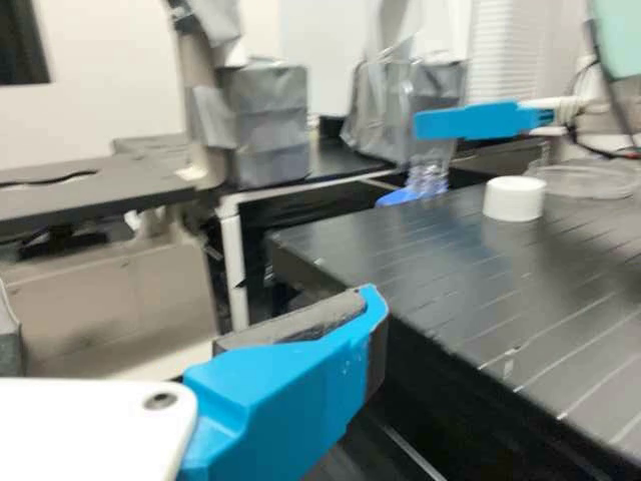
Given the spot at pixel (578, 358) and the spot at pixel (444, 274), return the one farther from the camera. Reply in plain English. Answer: The spot at pixel (444, 274) is farther.
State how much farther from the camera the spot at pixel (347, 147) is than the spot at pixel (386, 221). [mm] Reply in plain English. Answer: Something like 281 mm.
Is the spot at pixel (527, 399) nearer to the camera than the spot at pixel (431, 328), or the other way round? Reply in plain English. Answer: The spot at pixel (527, 399) is closest.
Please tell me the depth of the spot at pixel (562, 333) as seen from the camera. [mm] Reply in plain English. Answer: It's about 192 mm away.
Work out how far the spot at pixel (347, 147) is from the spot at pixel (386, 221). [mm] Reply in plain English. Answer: 304 mm
